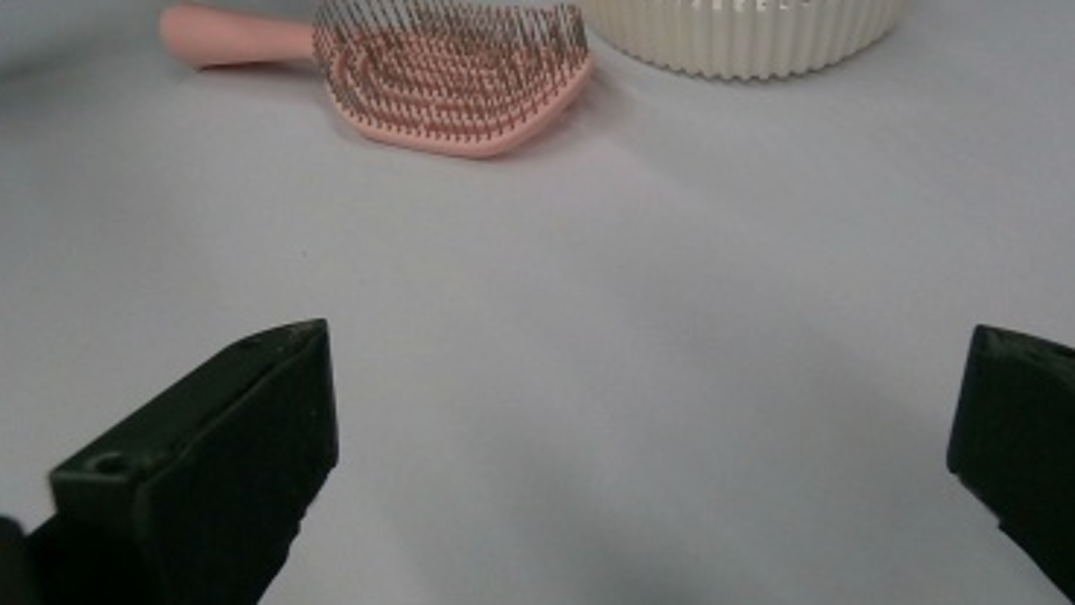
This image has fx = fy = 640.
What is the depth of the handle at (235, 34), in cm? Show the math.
Actual size ≈ 2.2 cm
Edges: (235, 13), (235, 62)
Size in the image = 62 - 13 = 49 px
Distance from the camera = focal length * actual size / size in the image = 640 * 2.2 / 49 = 28.7 cm
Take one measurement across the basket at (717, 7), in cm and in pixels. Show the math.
Actual size ≈ 12.9 cm
Edges: (582, 10), (901, 10)
Size in the image = 901 - 582 = 319 px
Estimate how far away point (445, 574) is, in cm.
14.9
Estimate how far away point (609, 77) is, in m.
0.268
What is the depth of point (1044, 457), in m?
0.073
